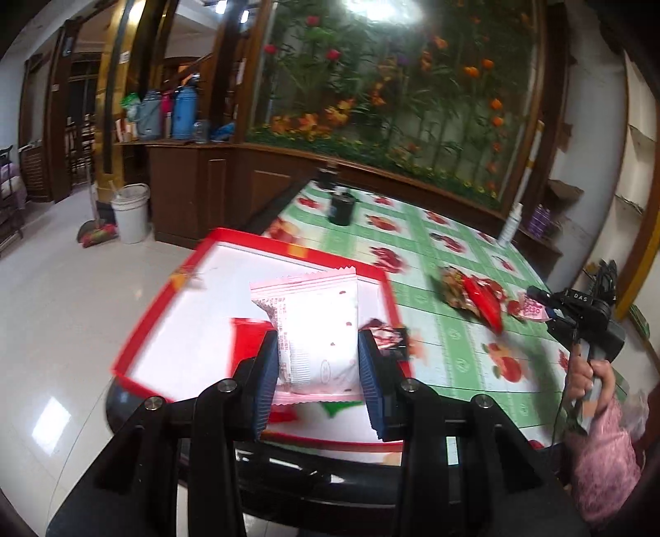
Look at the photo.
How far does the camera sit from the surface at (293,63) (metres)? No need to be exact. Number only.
1.12
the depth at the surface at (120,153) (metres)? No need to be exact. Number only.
1.32
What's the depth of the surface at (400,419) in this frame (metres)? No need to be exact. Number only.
0.06
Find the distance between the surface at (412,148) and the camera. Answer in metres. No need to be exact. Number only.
1.33
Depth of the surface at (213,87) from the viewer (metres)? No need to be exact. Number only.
1.17
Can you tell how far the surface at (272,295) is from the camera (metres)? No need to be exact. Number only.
0.12
